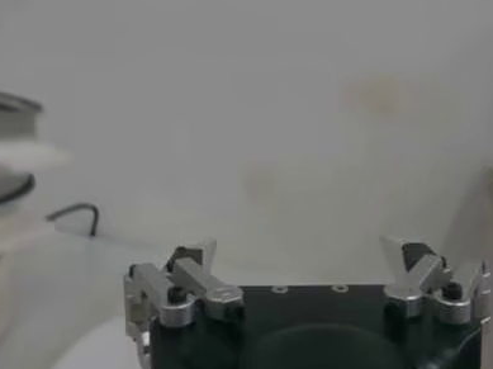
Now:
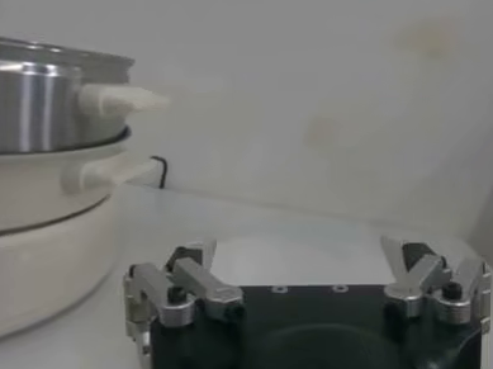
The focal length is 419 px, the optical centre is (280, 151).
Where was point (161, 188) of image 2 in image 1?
[91, 235]
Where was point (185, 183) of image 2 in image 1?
[117, 230]
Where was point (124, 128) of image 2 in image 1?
[28, 183]
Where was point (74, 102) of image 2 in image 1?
out of view
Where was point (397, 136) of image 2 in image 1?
[344, 191]
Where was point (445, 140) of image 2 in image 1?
[392, 197]
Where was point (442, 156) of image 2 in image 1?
[389, 214]
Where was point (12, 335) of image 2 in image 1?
out of view
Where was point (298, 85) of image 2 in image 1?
[245, 134]
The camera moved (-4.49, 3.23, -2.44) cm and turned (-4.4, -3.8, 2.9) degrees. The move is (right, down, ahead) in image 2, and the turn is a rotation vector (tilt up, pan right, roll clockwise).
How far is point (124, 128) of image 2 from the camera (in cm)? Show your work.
In image 1: (28, 183)
Lens distortion: small
Without the rotation = (28, 183) rotated by (4.4, 3.8, -2.9) degrees = (66, 162)
Shift in x = 66 − 124 = -58 px
Pixels from centre = 66 − 280 = -214 px
Depth = (focal length × move right − pixels from centre × move ahead) ÷ shift = (419 × (-4.49) − (-214) × (-2.44)) ÷ (-58) = (-1881.31 − 522.16) ÷ (-58) = -2403.47 ÷ (-58) = 41.4 cm
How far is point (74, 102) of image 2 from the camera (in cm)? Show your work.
In image 1: out of view, so can't triangulate
Depth ≈ 31.3 cm
